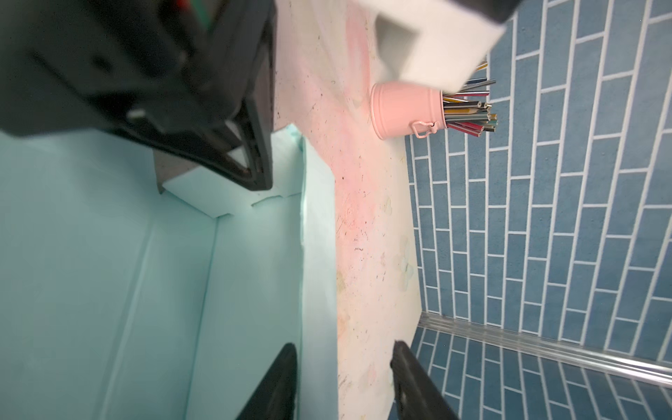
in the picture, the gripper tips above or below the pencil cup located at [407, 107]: Below.
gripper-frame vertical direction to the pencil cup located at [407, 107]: Up.
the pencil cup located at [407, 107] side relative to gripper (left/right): Right.
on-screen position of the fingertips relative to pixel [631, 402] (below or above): Above.
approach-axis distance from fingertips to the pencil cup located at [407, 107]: 355 mm.
